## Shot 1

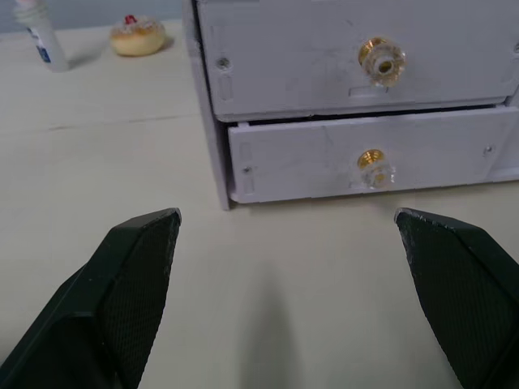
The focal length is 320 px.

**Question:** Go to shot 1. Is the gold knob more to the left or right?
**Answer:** right

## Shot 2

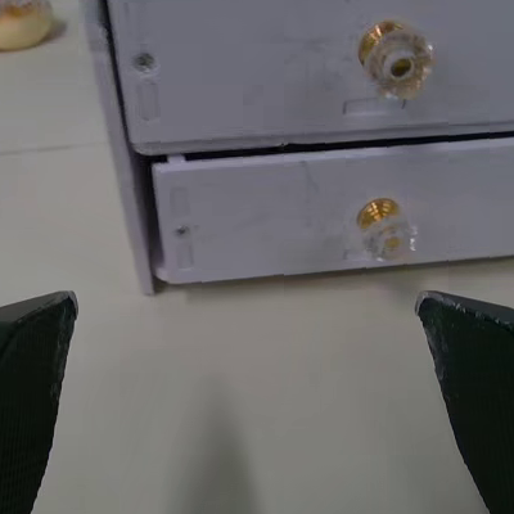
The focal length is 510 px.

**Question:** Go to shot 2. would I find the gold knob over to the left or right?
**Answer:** right

